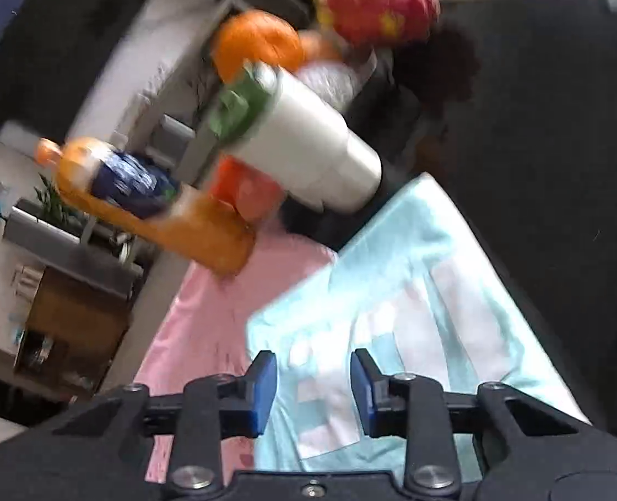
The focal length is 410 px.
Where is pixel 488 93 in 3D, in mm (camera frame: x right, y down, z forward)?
(154, -136, 310)

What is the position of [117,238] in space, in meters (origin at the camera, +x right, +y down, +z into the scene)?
(-1.158, -0.078, 2.287)

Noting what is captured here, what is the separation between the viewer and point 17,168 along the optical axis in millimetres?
1976

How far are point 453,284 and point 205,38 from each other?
87.69 inches

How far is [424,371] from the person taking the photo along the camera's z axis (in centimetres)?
20.1

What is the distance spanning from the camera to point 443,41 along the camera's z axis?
1.293 ft

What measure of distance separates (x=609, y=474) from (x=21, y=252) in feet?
9.190

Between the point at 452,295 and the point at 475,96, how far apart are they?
0.208m

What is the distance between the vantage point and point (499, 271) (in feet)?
0.777

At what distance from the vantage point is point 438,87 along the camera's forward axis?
0.367 metres

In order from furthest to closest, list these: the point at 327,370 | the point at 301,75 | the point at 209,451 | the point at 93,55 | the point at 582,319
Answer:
the point at 93,55 → the point at 301,75 → the point at 327,370 → the point at 582,319 → the point at 209,451

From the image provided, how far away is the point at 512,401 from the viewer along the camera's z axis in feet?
0.254

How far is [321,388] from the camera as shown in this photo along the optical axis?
245 millimetres

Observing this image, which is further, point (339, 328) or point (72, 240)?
point (72, 240)

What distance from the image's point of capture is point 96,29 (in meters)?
1.806

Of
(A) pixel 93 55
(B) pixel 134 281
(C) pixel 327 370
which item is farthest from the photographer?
(B) pixel 134 281

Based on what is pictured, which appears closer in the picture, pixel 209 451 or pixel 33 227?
pixel 209 451

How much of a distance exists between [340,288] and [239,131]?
0.147 meters

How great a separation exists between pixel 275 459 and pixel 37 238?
2.376 metres

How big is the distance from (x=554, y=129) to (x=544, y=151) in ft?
0.067

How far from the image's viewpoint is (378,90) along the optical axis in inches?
16.67

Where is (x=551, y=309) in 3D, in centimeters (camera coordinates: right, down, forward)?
(13.6, 3.2, 19.9)

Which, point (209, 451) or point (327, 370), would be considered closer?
point (209, 451)
